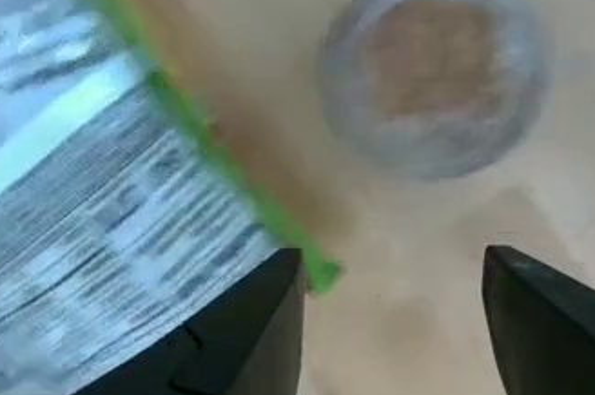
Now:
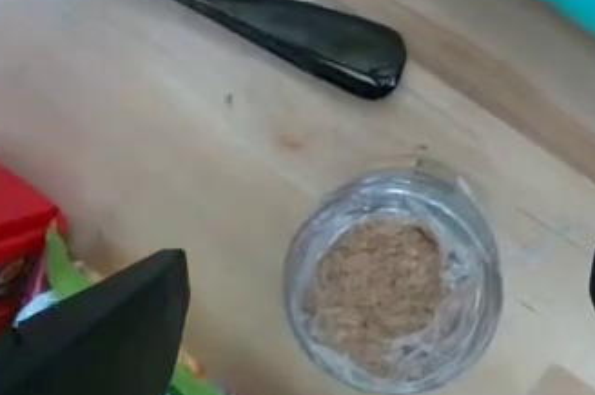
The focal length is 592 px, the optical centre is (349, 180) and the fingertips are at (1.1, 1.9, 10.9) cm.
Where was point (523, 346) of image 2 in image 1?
[507, 170]
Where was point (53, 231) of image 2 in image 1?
out of view
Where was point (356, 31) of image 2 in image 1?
out of view
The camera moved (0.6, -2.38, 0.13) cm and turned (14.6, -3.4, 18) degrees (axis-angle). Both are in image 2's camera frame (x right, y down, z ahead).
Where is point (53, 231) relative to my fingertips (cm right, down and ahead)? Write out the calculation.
In image 1: out of view, so can't triangulate
Estimated depth ~ 15.3 cm
Right of the camera = (x - centre x) * depth / focal length = (53 - 349) * 15.3 / 592 = -7.7 cm
Down from the camera = (y - centre y) * depth / focal length = (231 - 180) * 15.3 / 592 = 1.3 cm
From the fingertips = (right, down, depth) - fingertips = (-7.7, 1.3, 15.3) - (1.1, 1.9, 10.9) = (-8.8, -0.6, 4.4) cm
Would closing now pinch that exact spot? no
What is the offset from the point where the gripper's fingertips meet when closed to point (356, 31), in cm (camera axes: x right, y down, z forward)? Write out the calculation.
In image 1: out of view, so can't triangulate
Estimated depth ~ 14.7 cm
Right of the camera = (x - centre x) * depth / focal length = (356 - 349) * 14.7 / 592 = 0.2 cm
Down from the camera = (y - centre y) * depth / focal length = (31 - 180) * 14.7 / 592 = -3.7 cm
From the fingertips = (right, down, depth) - fingertips = (0.2, -3.7, 14.7) - (1.1, 1.9, 10.9) = (-0.9, -5.6, 3.8) cm
Would closing now pinch that exact spot? no
